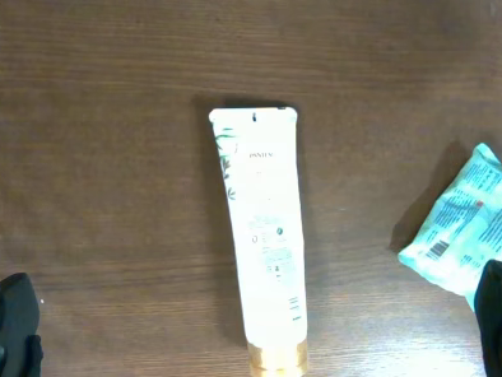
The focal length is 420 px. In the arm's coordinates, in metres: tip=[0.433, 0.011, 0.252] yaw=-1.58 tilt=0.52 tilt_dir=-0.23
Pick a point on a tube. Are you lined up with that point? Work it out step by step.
Tube: at (255, 130)
Where the gripper would land: (207, 203)
Gap right in the image ≈ 0.038 m
Gap up in the image ≈ 0.061 m
Image right, in the arm's axes = (cos(yaw), sin(yaw)) = (cos(-1.58), sin(-1.58)) = (-0.009, -1.000)
Image up, in the arm's axes = (-sin(yaw), cos(yaw)) = (1.000, -0.009)
Move = gap right * image right + gap up * image up = 0.038 * (-0.009, -1.000) + 0.061 * (1.000, -0.009) = (0.061, -0.039) m
Target = tip + move = (0.433, 0.011) + (0.061, -0.039) = (0.494, -0.028) m
Distance to move = sqrt(0.061^2 + (-0.039)^2) = 0.072 m
Lined up (within 0.02 m)? 0.072 >= 0.02, so no
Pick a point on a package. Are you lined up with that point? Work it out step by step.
Package: at (491, 205)
Where the gripper would land: (207, 203)
Gap right in the image ≈ 0.243 m
Gap up in the image ≈ 0.000 m
Image right, in the arm's axes = (cos(yaw), sin(yaw)) = (cos(-1.58), sin(-1.58)) = (-0.009, -1.000)
Image up, in the arm's axes = (-sin(yaw), cos(yaw)) = (1.000, -0.009)
Move = gap right * image right + gap up * image up = 0.243 * (-0.009, -1.000) + 0.000 * (1.000, -0.009) = (-0.002, -0.243) m
Target = tip + move = (0.433, 0.011) + (-0.002, -0.243) = (0.431, -0.232) m
Distance to move = sqrt((-0.002)^2 + (-0.243)^2) = 0.243 m
Lined up (within 0.02 m)? 0.243 >= 0.02, so no
